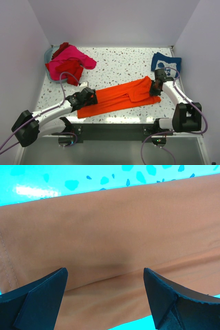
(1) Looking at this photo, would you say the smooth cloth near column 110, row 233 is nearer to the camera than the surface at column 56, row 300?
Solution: No
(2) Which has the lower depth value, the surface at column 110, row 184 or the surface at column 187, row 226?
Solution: surface at column 110, row 184
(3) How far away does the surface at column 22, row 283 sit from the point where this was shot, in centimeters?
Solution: 15.9
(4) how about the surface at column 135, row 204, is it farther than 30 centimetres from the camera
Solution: No
